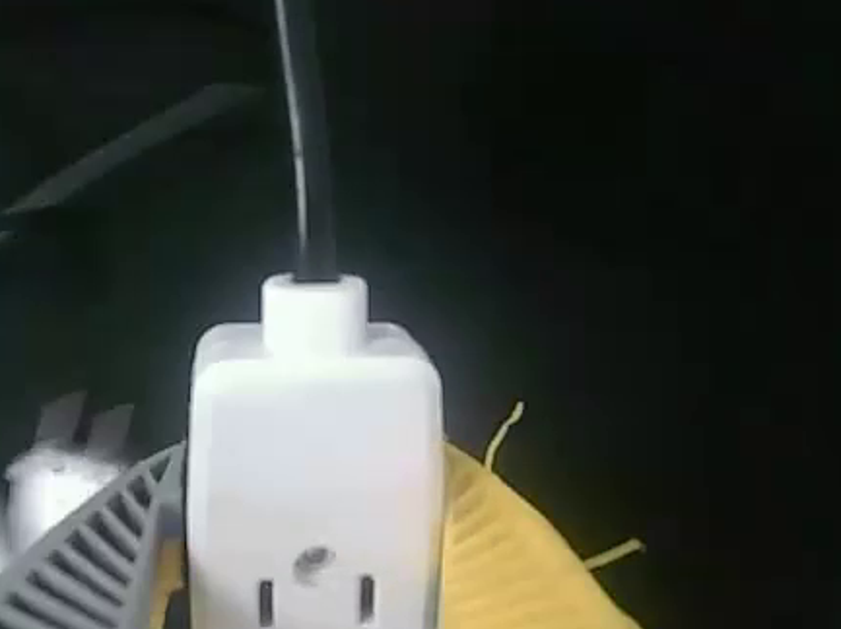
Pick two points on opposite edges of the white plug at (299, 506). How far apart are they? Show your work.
Physical size: about 3.3 cm
Opposite edges: (187, 506), (441, 506)
Size in the image = 441 - 187 = 254 px
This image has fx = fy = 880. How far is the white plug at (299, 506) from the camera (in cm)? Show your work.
Distance from the camera = focal length * physical size / size in the image = 880 * 3.3 / 254 = 11.4 cm
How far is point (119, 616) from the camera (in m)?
0.094
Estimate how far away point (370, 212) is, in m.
0.230
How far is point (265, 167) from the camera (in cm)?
22.8
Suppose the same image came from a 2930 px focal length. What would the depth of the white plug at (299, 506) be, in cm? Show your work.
Distance from the camera = focal length * physical size / size in the image = 2930 * 3.3 / 254 = 38.1 cm
